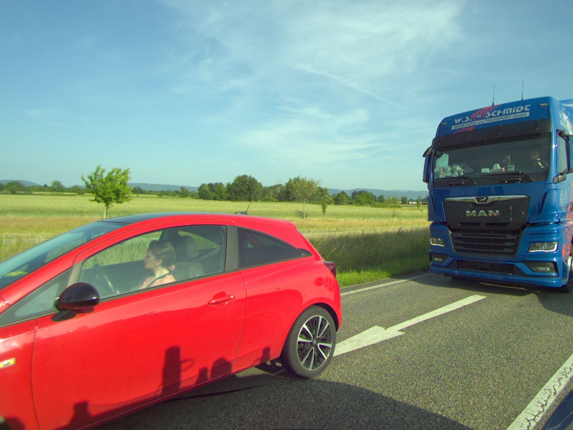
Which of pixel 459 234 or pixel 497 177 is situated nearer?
pixel 497 177

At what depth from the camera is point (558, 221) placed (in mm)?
6040

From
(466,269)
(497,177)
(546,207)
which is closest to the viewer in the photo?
(546,207)

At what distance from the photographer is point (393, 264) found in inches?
410

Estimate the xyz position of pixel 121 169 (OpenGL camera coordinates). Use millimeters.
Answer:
(-11693, 3139, -25695)

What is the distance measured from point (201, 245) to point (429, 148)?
6.06 metres

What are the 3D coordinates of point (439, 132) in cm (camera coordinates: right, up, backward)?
(341, 175, -774)

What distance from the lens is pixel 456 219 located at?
718 cm

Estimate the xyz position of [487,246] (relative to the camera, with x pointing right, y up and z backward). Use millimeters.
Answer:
(3907, -585, -6766)

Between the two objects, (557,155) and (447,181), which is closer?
(557,155)

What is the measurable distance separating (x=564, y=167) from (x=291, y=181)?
27127 mm

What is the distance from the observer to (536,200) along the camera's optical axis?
6.16 meters

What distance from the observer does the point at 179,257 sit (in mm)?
3994

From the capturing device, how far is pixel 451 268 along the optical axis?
7289mm

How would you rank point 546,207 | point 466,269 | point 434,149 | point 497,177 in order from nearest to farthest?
point 546,207 < point 497,177 < point 466,269 < point 434,149

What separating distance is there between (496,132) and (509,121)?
30 centimetres

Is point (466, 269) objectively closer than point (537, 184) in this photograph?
No

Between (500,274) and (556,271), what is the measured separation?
2.83 feet

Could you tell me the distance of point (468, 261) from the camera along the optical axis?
7179 mm

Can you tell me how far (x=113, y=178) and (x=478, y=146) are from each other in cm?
2328

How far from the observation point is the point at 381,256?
11.9 m

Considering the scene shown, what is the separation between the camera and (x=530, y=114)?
6421 mm

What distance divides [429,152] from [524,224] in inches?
95.7
